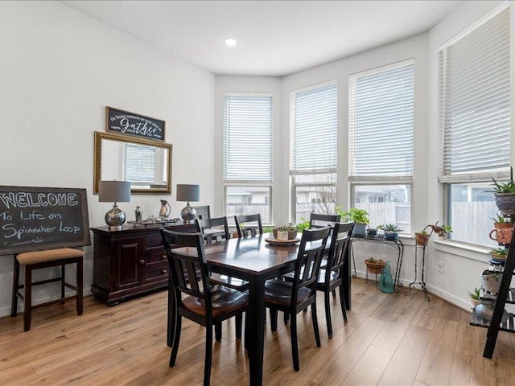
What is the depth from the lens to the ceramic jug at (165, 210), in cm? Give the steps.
Opposite edges: (165, 200), (164, 219)
Physical size across the view ≈ 27.4 cm
Apparent size = sqrt((165 - 164)^2 + (219 - 200)^2) = 19 px
Focal length ≈ 290 px
Distance = focal length * physical size / apparent size = 290 * 27.4 / 19 = 418.2 cm
